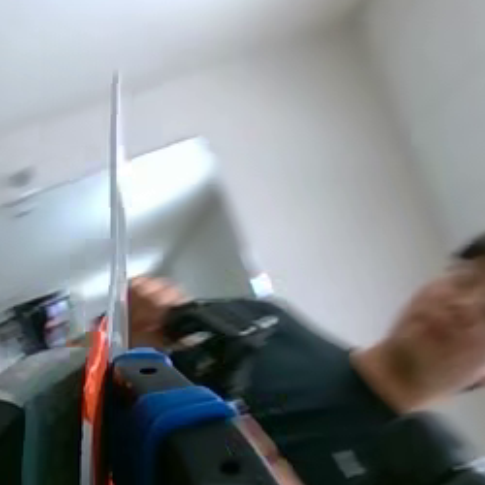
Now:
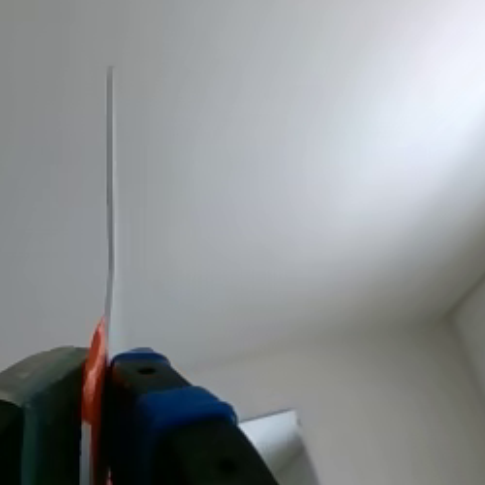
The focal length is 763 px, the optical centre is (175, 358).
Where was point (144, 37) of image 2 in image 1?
out of view
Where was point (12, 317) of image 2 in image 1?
out of view
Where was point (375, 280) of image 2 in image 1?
out of view
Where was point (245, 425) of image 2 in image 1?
[148, 158]
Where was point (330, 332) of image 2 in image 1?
[228, 49]
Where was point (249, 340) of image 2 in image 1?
[142, 63]
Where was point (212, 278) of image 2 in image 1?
out of view
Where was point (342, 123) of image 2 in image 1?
out of view
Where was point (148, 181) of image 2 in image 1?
out of view
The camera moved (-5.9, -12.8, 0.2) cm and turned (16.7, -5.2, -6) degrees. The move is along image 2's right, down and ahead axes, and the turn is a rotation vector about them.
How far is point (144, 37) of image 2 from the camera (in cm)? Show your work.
Match in image 1: out of view, so can't triangulate
Depth by eye: about 115.1 cm
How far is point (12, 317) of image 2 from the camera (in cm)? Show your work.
Match in image 1: out of view, so can't triangulate
Depth by eye: about 186.8 cm
